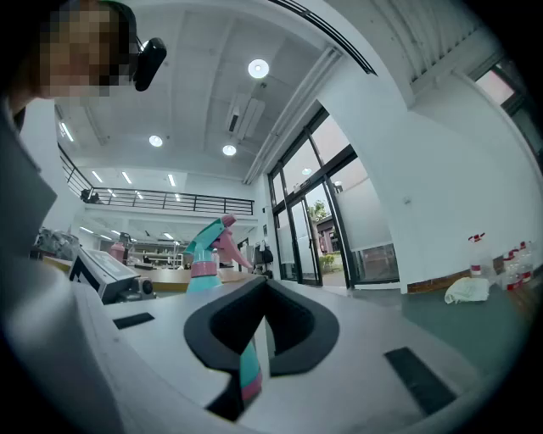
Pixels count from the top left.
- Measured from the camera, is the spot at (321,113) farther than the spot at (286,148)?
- No.
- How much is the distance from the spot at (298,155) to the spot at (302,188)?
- ~1.24 m.
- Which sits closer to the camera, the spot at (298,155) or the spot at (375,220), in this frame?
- The spot at (375,220).
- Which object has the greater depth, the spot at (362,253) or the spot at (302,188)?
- The spot at (302,188).
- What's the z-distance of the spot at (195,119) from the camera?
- ~3.22 m.
